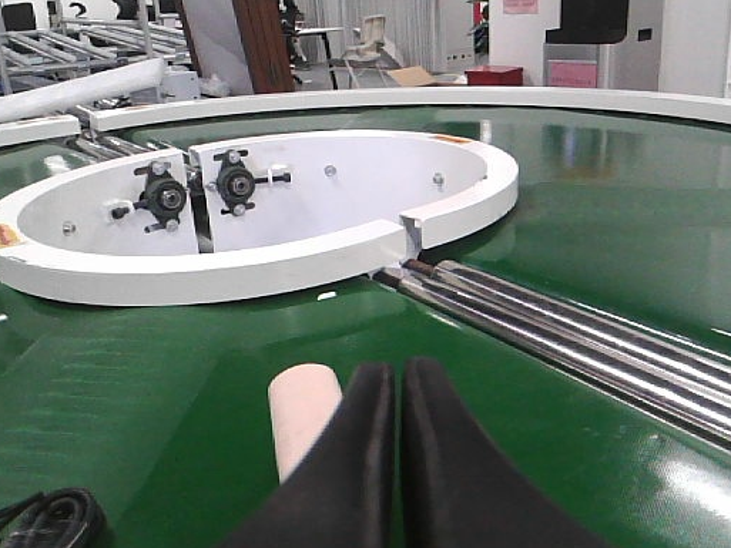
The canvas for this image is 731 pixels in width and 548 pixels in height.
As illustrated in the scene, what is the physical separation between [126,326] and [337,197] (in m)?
0.601

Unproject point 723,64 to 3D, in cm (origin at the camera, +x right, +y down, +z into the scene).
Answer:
(169.7, -99.5, 325.6)

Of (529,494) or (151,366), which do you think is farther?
(151,366)

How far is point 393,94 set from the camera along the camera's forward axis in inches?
66.57

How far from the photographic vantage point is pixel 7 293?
0.686 meters

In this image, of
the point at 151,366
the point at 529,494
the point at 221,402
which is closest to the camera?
the point at 529,494

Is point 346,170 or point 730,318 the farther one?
point 346,170

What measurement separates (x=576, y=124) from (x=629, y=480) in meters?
1.031

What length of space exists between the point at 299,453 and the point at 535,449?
0.150 metres

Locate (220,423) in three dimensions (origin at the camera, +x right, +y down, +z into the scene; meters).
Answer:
(-0.092, 0.095, 0.461)

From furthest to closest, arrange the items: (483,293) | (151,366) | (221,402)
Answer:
(483,293) > (151,366) > (221,402)

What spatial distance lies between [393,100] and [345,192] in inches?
23.41

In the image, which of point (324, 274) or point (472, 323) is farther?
point (324, 274)

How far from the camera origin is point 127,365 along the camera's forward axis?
0.540m

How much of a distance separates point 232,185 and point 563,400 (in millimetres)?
776

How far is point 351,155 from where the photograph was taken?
3.734 feet

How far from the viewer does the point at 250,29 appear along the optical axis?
1.994 meters

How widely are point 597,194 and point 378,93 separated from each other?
936 millimetres

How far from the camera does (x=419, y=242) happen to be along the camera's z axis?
689 millimetres

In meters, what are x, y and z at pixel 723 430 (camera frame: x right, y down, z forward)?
(0.208, 0.091, 0.410)

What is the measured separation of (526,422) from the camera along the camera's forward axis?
1.429 feet

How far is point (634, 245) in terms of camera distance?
0.698m

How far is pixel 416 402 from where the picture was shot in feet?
0.344
